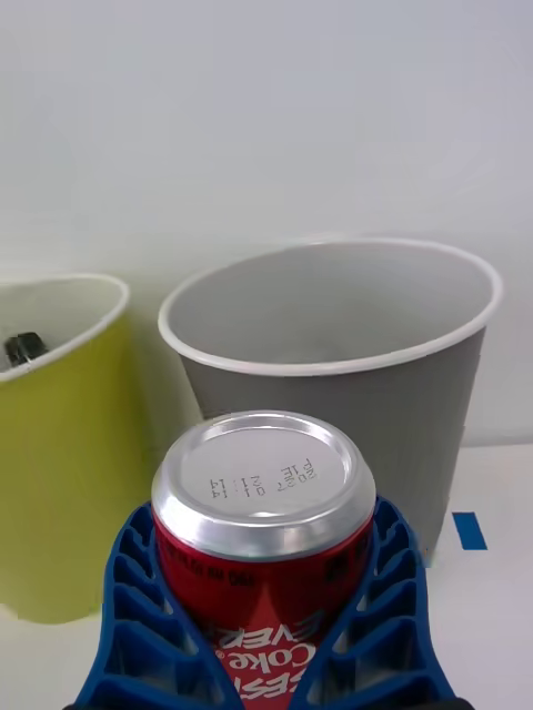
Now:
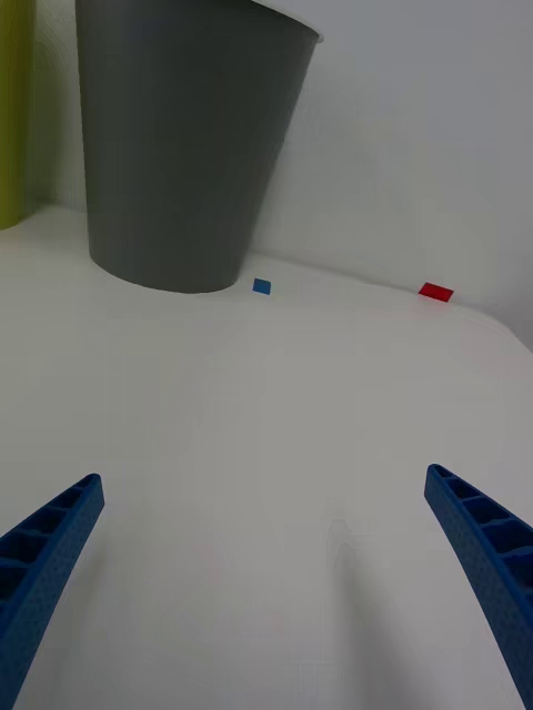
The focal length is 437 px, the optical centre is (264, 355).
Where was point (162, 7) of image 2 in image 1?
[308, 399]
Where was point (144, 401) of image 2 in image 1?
out of view
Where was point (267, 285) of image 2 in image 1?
[472, 520]
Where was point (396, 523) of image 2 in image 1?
out of view
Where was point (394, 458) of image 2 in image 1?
out of view
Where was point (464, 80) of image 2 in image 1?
out of view
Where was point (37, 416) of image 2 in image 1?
out of view
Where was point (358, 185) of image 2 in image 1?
out of view
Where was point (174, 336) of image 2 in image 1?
out of view
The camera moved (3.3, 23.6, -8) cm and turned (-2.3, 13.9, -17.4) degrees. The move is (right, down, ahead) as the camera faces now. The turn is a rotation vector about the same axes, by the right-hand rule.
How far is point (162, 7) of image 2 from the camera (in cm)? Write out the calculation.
Same point in image 1: (308, 399)
Lens distortion: too large to triangulate
Depth: about 28.0 cm
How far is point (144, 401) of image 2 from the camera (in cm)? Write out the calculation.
Same point in image 1: out of view, so can't triangulate
Depth: about 27.1 cm
